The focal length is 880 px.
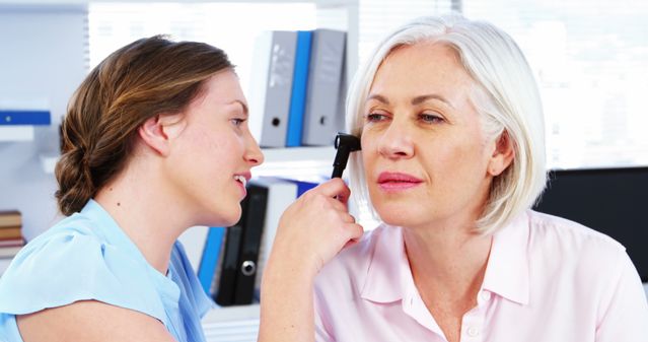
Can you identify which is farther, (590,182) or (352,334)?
(590,182)

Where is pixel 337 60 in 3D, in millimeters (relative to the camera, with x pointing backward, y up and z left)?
(-2363, 297, -35)

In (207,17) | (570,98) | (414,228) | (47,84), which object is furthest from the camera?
(570,98)

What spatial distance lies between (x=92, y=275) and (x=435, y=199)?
0.56 m

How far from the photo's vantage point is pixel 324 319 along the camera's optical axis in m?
1.59

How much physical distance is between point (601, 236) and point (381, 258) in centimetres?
40

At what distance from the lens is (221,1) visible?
7.18 feet

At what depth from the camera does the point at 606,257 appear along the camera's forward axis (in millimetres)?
1516

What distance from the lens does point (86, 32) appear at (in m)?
2.56

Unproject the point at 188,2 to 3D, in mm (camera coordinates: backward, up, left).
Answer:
(-2202, 421, 340)

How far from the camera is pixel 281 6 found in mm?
2938

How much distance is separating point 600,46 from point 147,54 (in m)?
2.56

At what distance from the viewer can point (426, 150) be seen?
1.43 meters

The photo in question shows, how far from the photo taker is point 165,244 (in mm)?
1500

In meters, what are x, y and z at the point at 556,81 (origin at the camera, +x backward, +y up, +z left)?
(-3.53, 0.36, -0.93)

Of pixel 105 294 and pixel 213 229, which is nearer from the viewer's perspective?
pixel 105 294

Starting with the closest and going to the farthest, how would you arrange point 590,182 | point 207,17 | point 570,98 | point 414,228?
1. point 414,228
2. point 590,182
3. point 207,17
4. point 570,98

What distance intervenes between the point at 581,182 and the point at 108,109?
1120mm

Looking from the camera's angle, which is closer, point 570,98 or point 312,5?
point 312,5

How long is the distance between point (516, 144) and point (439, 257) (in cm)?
25

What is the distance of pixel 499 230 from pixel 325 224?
33 cm

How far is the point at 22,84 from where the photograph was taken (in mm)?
2495

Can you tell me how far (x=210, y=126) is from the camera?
151cm
